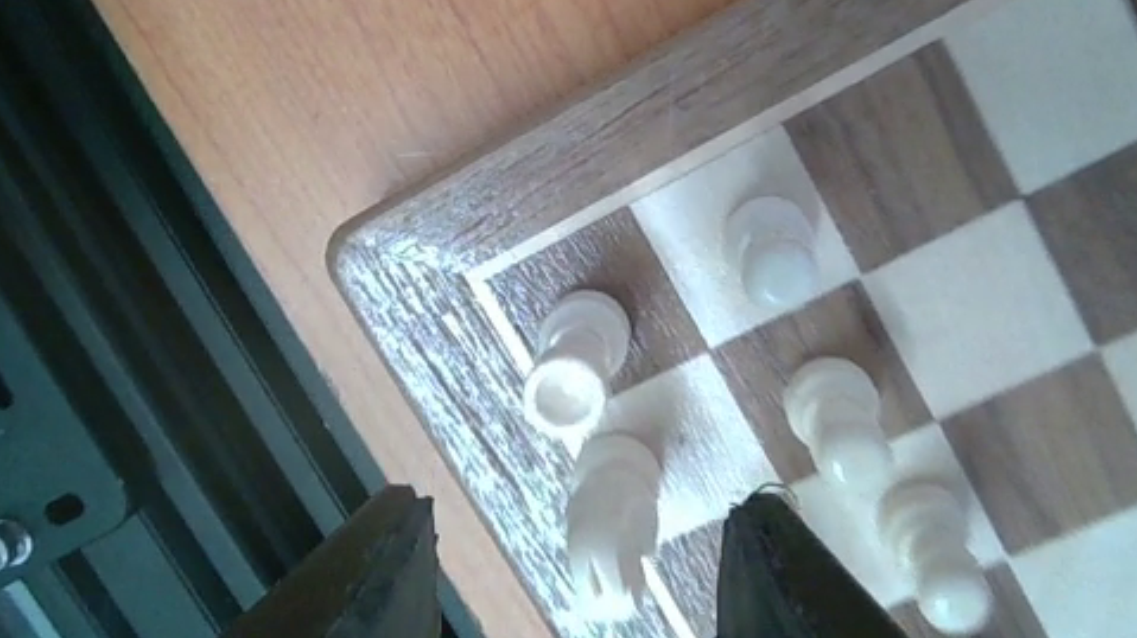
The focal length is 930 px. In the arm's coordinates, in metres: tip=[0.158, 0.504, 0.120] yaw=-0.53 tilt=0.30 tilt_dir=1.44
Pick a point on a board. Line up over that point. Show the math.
Board: pixel (1040, 103)
Spot straight below the gripper: (637, 331)
Error right in the picture ~ 0.066 m
Error up in the picture ~ 0.041 m
Picture right, in the arm's axes = (cos(yaw), sin(yaw)) = (cos(-0.53), sin(-0.53)) = (0.863, -0.506)
Picture up, in the arm's axes = (-sin(yaw), cos(yaw)) = (0.506, 0.863)
Move = error right * picture right + error up * picture up = 0.066 * (0.863, -0.506) + 0.041 * (0.506, 0.863) = (0.078, 0.002) m
Goal = tip + move = (0.158, 0.504) + (0.078, 0.002) = (0.236, 0.506) m
Distance to move = sqrt(0.078**2 + 0.002**2) = 0.078 m
Lined up already (within 0.02 m)? 0.078 >= 0.02, so no
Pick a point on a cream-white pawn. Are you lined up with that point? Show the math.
Cream-white pawn: pixel (924, 522)
Spot straight below the gripper: (637, 331)
Error right in the picture ~ 0.052 m
Error up in the picture ~ -0.031 m
Picture right, in the arm's axes = (cos(yaw), sin(yaw)) = (cos(-0.53), sin(-0.53)) = (0.863, -0.506)
Picture up, in the arm's axes = (-sin(yaw), cos(yaw)) = (0.506, 0.863)
Move = error right * picture right + error up * picture up = 0.052 * (0.863, -0.506) + (-0.031) * (0.506, 0.863) = (0.029, -0.053) m
Goal = tip + move = (0.158, 0.504) + (0.029, -0.053) = (0.187, 0.451) m
Distance to move = sqrt(0.029**2 + (-0.053)**2) = 0.060 m
Lined up (within 0.02 m)? 0.060 >= 0.02, so no
